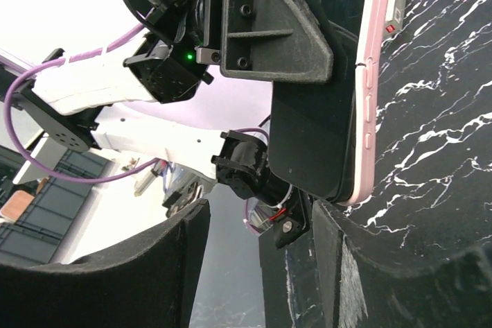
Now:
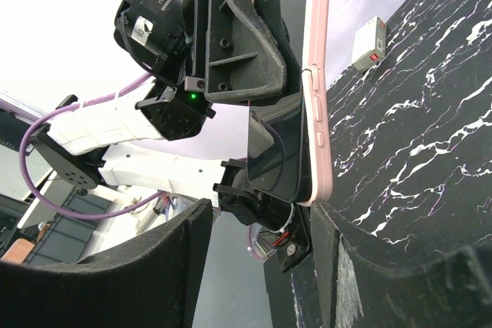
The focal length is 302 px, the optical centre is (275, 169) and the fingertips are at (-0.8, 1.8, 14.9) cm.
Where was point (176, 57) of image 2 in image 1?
[176, 9]
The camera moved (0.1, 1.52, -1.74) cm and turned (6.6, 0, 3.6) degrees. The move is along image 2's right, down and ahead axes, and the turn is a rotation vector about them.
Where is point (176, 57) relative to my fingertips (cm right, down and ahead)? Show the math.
In image 1: (176, 9)
Lens distortion: small
Without the rotation = (176, 9) rotated by (-6.6, 0, -3.6) degrees = (173, 57)
Shift in x = 173 − 176 = -3 px, too small to triangulate
Estimated depth ≈ 29.3 cm
Right of the camera ≈ -9.7 cm
Down from the camera ≈ -11.0 cm
From the fingertips = (right, down, depth) − fingertips = (-9.7, -11.0, 29.3) − (-0.8, 1.8, 14.9) = (-8.9, -12.8, 14.4) cm
Between the fingers? no
